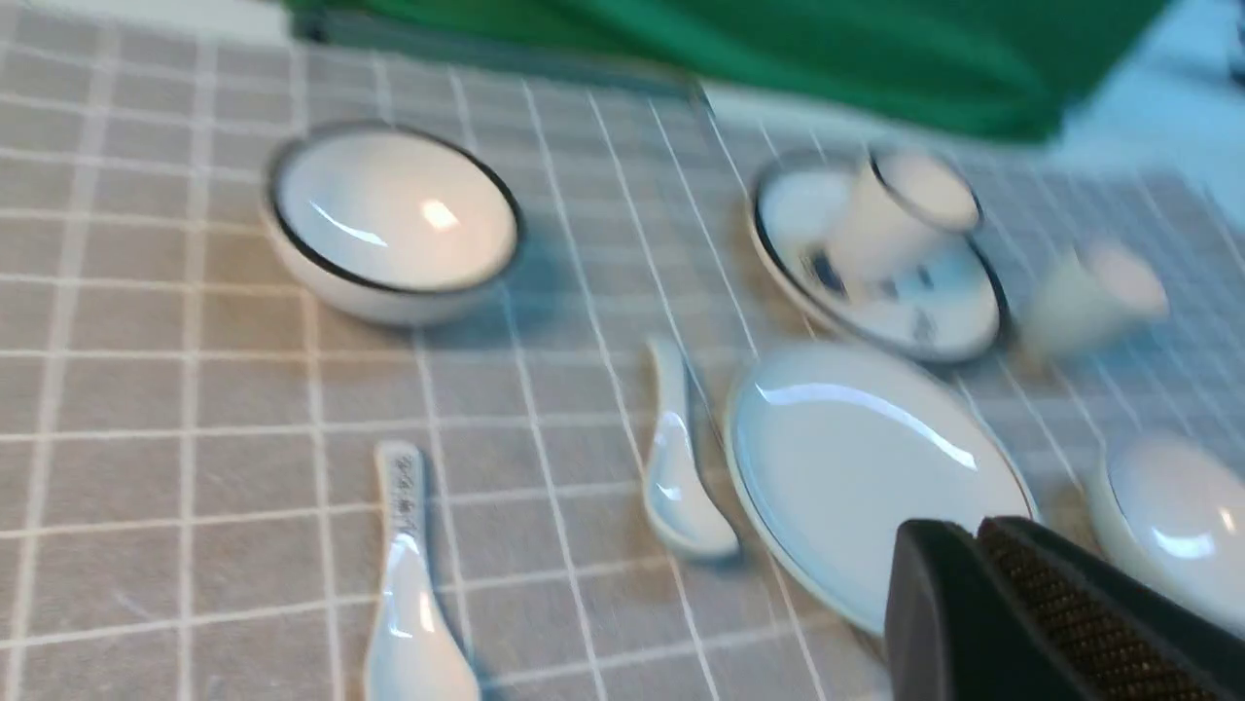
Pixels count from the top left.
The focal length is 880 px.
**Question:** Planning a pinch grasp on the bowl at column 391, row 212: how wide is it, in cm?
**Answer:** ~10.9 centimeters

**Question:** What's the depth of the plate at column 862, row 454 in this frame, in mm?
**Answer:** ~473 millimeters

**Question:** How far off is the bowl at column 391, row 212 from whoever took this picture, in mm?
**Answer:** ~435 millimeters

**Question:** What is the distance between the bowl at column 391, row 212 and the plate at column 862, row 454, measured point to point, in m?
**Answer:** ~0.275 meters

